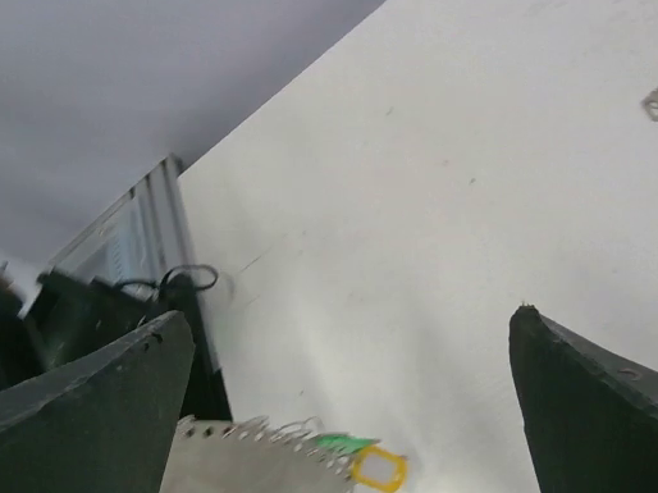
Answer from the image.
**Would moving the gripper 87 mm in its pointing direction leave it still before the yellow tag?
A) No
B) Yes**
A

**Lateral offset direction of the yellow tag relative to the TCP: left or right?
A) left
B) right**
B

